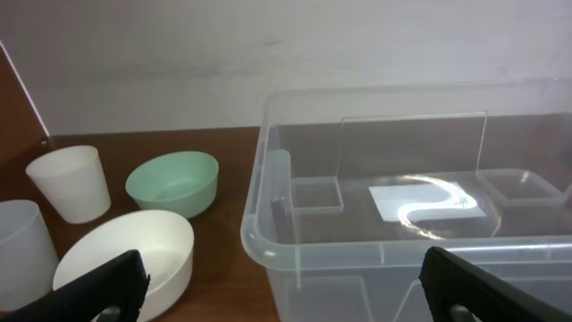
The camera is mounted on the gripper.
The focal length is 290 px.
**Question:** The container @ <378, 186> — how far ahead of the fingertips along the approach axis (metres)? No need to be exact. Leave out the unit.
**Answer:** 0.28

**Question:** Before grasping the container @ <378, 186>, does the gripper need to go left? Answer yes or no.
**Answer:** no

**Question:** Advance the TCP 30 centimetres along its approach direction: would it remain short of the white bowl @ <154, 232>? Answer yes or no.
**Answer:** no

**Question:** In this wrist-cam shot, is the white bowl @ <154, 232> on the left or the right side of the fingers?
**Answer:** left

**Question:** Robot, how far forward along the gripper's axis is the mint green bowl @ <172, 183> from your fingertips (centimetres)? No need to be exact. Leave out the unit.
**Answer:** 30

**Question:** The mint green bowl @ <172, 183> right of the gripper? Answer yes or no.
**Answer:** no

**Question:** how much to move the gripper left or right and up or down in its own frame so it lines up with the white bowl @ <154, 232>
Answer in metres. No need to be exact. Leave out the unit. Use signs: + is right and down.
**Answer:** -0.15, 0.14

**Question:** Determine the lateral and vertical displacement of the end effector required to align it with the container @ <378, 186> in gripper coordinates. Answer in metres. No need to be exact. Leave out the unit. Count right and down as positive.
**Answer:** 0.13, 0.14

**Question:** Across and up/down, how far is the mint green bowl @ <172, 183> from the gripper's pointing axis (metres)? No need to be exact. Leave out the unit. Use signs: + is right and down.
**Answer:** -0.17, 0.15

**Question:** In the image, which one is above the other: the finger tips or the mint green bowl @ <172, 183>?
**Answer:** the mint green bowl @ <172, 183>

